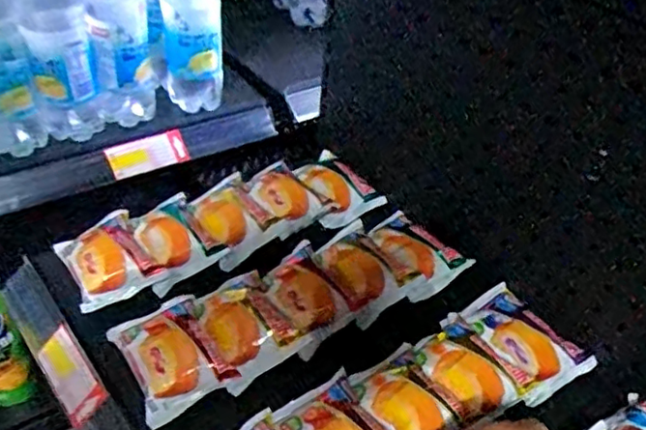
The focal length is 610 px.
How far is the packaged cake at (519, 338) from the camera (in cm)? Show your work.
Edges: (491, 288), (566, 386)
Actual size ≈ 10.9 cm
Size in the image = √((566 - 491)² + (386 - 288)²) = 123 px
Distance from the camera = focal length × actual size / size in the image = 610 × 10.9 / 123 = 54.1 cm
